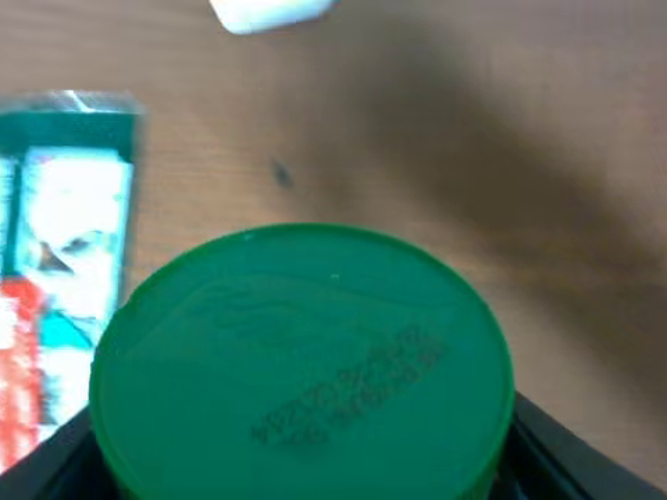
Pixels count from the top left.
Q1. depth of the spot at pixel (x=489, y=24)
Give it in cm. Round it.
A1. approximately 35 cm

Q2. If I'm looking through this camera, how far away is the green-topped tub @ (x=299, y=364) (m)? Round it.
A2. approximately 0.07 m

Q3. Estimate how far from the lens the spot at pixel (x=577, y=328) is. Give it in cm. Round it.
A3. approximately 32 cm

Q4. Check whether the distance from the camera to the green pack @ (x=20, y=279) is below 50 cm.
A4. yes

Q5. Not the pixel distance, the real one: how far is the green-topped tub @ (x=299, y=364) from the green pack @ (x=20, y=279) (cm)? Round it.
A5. approximately 29 cm

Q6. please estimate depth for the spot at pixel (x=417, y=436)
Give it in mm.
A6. approximately 62 mm

